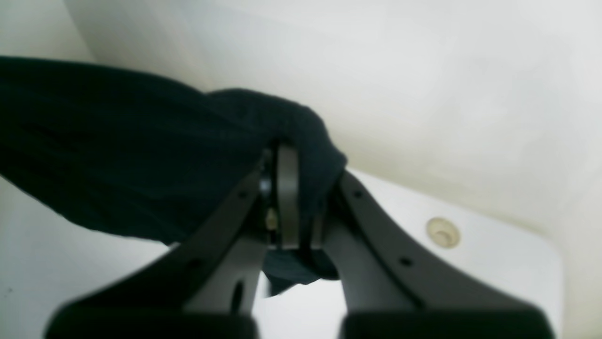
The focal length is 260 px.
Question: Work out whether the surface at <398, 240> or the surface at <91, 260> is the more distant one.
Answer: surface at <91, 260>

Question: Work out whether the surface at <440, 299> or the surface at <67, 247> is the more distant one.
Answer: surface at <67, 247>

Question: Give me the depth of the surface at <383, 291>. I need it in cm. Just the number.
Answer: 6.0

